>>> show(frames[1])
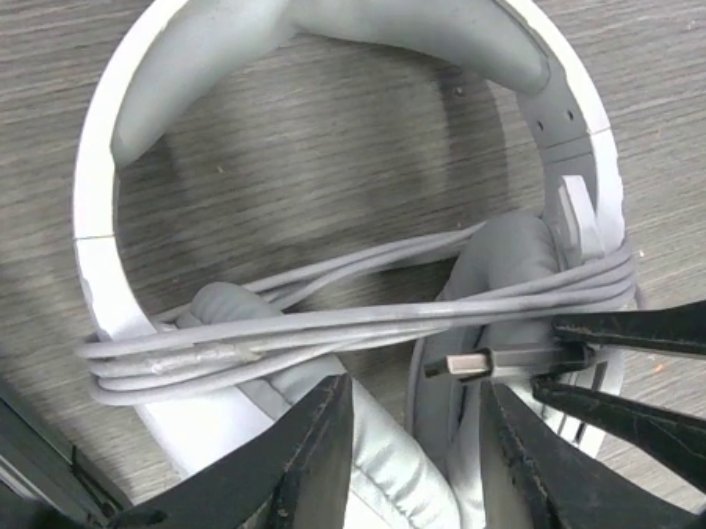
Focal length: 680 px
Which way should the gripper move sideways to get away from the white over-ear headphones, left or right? Right
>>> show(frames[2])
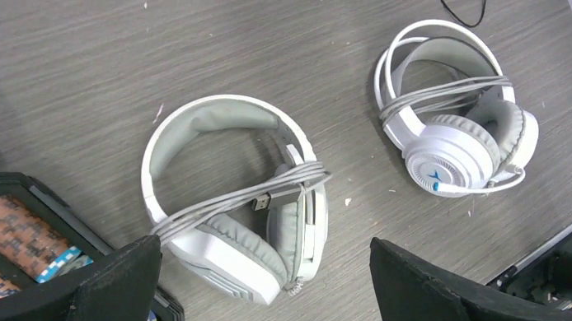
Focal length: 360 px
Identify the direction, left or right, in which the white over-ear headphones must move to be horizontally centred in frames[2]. Left
